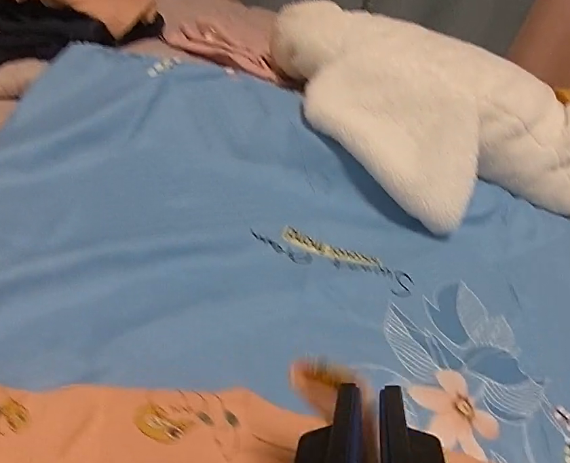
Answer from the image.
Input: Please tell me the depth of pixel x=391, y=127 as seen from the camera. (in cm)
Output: 48.3
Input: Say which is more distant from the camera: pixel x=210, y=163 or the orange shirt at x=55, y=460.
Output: pixel x=210, y=163
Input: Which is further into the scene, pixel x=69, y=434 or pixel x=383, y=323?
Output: pixel x=383, y=323
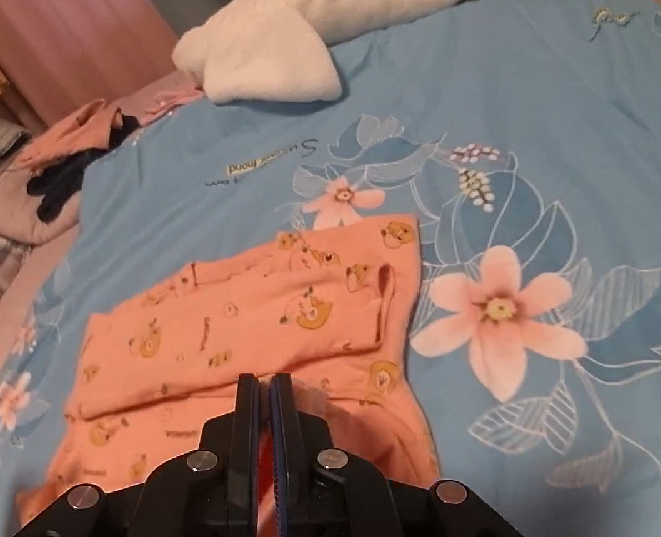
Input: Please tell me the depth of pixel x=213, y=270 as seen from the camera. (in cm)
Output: 39.1
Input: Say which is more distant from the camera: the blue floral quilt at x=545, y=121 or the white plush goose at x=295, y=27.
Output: white plush goose
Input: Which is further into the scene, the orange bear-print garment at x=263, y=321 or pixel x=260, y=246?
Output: pixel x=260, y=246
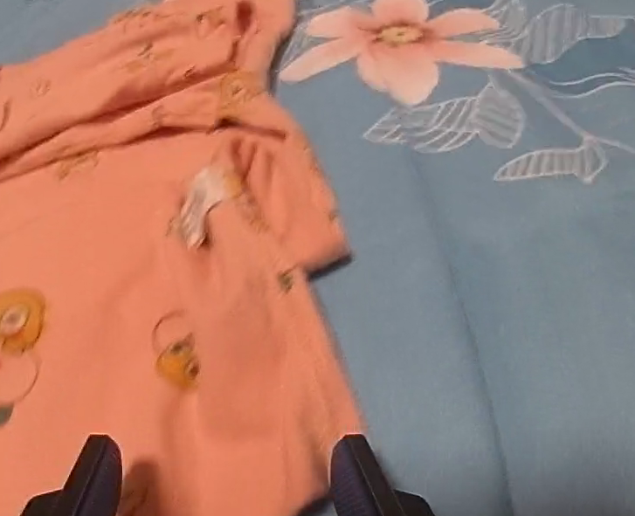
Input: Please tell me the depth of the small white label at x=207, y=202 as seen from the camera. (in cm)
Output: 18.9
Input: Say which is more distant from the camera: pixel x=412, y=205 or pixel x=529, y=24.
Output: pixel x=529, y=24
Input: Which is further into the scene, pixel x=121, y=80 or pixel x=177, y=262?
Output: pixel x=121, y=80
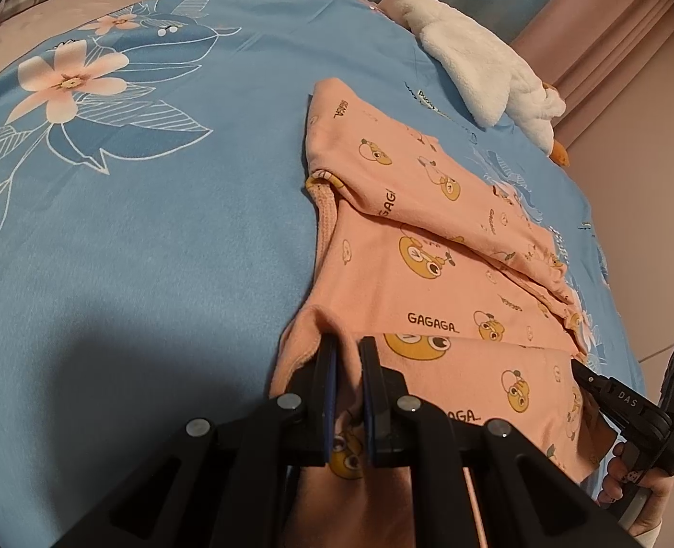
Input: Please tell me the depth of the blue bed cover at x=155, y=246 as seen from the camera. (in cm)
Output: 9.7
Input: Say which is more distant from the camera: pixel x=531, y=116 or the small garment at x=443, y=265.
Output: pixel x=531, y=116
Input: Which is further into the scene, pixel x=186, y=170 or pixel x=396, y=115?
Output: pixel x=396, y=115
